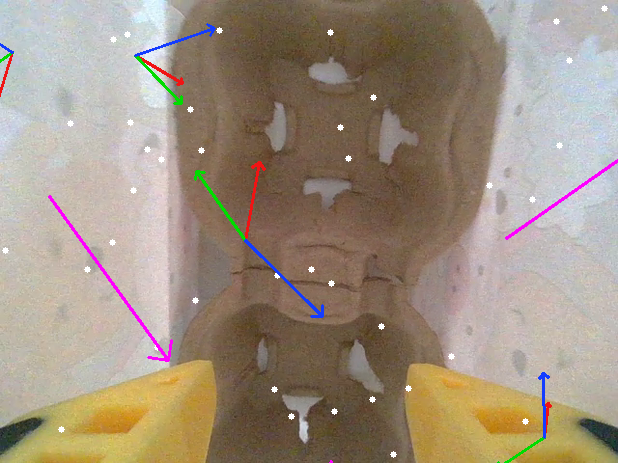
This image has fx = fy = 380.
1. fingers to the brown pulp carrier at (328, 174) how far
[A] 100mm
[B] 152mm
A
